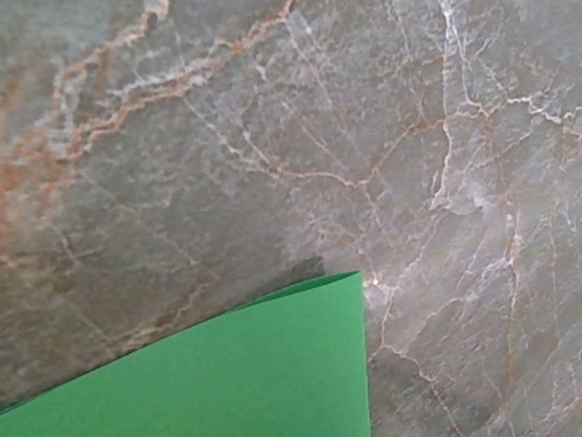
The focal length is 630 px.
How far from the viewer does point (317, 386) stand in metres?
0.088

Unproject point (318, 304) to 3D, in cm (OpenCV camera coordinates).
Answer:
(0.4, 1.2, 8.5)

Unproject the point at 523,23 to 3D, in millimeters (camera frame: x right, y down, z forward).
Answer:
(36, -30, 99)

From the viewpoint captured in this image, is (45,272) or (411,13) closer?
(45,272)

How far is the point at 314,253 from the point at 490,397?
58 mm

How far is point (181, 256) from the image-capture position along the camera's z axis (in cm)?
7.2

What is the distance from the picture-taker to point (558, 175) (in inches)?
4.54

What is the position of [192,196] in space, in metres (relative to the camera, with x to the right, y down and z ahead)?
(-0.011, -0.002, 0.071)

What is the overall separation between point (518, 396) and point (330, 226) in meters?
0.068

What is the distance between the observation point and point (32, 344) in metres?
0.064

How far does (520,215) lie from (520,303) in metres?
0.018

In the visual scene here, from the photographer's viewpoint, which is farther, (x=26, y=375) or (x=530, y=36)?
(x=530, y=36)

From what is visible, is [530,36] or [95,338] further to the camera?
[530,36]

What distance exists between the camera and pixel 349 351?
0.295ft

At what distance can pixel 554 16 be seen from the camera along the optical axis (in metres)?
0.104

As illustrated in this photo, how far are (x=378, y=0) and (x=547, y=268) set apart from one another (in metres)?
0.067

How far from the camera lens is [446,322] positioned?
4.13 inches

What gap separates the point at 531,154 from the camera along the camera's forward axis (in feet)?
0.356

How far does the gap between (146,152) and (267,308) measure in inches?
1.00

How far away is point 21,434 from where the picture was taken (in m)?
0.064

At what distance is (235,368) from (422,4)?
5.4 cm
